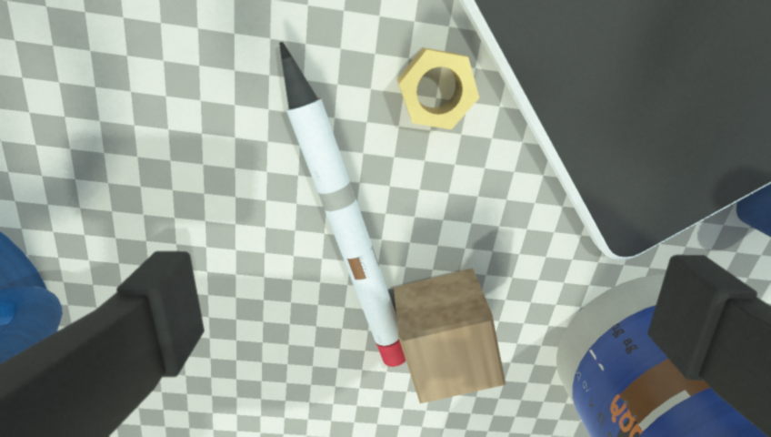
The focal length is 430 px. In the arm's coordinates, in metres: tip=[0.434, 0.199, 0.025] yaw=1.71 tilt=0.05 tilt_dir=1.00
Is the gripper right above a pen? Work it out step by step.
Pen: pixel (341, 208)
Where the gripper would land: (408, 202)
Gap right in the picture ≈ -0.021 m
Gap up in the picture ≈ 0.002 m
Picture right, in the arm's axes = (cos(yaw), sin(yaw)) = (cos(1.71), sin(1.71)) = (-0.139, 0.990)
Picture up, in the arm's axes = (-sin(yaw), cos(yaw)) = (-0.990, -0.139)
Move = gap right * picture right + gap up * picture up = -0.021 * (-0.139, 0.990) + 0.002 * (-0.990, -0.139) = (0.001, -0.021) m
Target = tip + move = (0.434, 0.199) + (0.001, -0.021) = (0.435, 0.178) m
Distance to move = sqrt(0.001^2 + (-0.021)^2) = 0.021 m
Lined up (within 0.02 m)? 0.021 >= 0.02, so no
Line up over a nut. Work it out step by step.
Nut: pixel (456, 101)
Where the gripper would land: (408, 202)
Gap right in the picture ≈ 0.012 m
Gap up in the picture ≈ 0.033 m
Picture right, in the arm's axes = (cos(yaw), sin(yaw)) = (cos(1.71), sin(1.71)) = (-0.139, 0.990)
Picture up, in the arm's axes = (-sin(yaw), cos(yaw)) = (-0.990, -0.139)
Move = gap right * picture right + gap up * picture up = 0.012 * (-0.139, 0.990) + 0.033 * (-0.990, -0.139) = (-0.034, 0.007) m
Target = tip + move = (0.434, 0.199) + (-0.034, 0.007) = (0.400, 0.206) m
Distance to move = sqrt((-0.034)^2 + 0.007^2) = 0.035 m
Lined up before the move (within 0.02 m)? 0.035 >= 0.02, so no
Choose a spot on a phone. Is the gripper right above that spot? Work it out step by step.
Phone: pixel (640, 106)
Where the gripper would land: (408, 202)
Gap right in the picture ≈ 0.064 m
Gap up in the picture ≈ 0.032 m
Picture right, in the arm's axes = (cos(yaw), sin(yaw)) = (cos(1.71), sin(1.71)) = (-0.139, 0.990)
Picture up, in the arm's axes = (-sin(yaw), cos(yaw)) = (-0.990, -0.139)
Move = gap right * picture right + gap up * picture up = 0.064 * (-0.139, 0.990) + 0.032 * (-0.990, -0.139) = (-0.041, 0.059) m
Target = tip + move = (0.434, 0.199) + (-0.041, 0.059) = (0.393, 0.258) m
Distance to move = sqrt((-0.041)^2 + 0.059^2) = 0.072 m
Lined up (within 0.02 m)? 0.072 >= 0.02, so no
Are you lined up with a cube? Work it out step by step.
Cube: pixel (448, 336)
Where the gripper would land: (408, 202)
Gap right in the picture ≈ 0.011 m
Gap up in the picture ≈ -0.032 m
Picture right, in the arm's axes = (cos(yaw), sin(yaw)) = (cos(1.71), sin(1.71)) = (-0.139, 0.990)
Picture up, in the arm's axes = (-sin(yaw), cos(yaw)) = (-0.990, -0.139)
Move = gap right * picture right + gap up * picture up = 0.011 * (-0.139, 0.990) + (-0.032) * (-0.990, -0.139) = (0.030, 0.015) m
Target = tip + move = (0.434, 0.199) + (0.030, 0.015) = (0.464, 0.214) m
Distance to move = sqrt(0.030^2 + 0.015^2) = 0.034 m
Lined up (within 0.02 m)? 0.034 >= 0.02, so no
